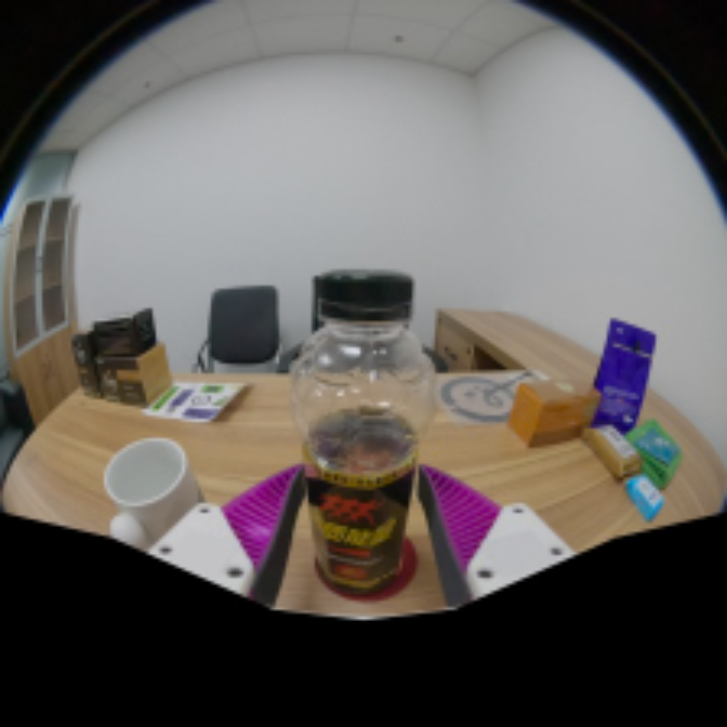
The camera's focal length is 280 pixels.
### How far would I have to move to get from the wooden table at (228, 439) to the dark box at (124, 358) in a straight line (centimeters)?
26.6 cm

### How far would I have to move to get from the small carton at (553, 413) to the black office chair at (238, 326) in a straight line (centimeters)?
136.0 cm

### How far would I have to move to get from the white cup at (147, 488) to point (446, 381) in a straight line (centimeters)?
53.4 cm

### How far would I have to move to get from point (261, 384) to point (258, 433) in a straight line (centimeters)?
16.4 cm

